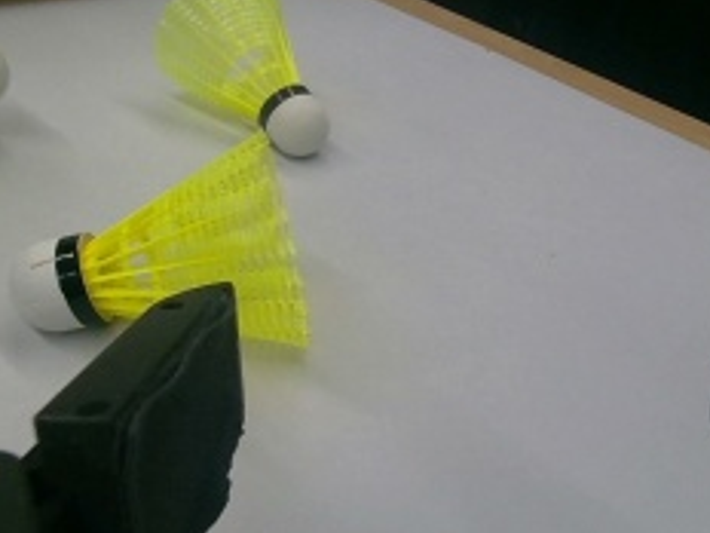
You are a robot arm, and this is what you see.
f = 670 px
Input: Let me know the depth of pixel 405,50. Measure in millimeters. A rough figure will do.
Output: That's 420 mm.
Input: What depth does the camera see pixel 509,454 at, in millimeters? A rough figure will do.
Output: Roughly 186 mm from the viewpoint.
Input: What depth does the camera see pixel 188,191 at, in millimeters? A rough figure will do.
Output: Pixel 188,191 sits about 187 mm away.
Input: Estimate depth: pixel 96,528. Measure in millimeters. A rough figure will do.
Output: 65 mm or so.
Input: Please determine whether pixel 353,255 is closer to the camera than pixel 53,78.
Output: Yep.
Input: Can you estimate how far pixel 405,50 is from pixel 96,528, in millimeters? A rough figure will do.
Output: 393 mm or so.
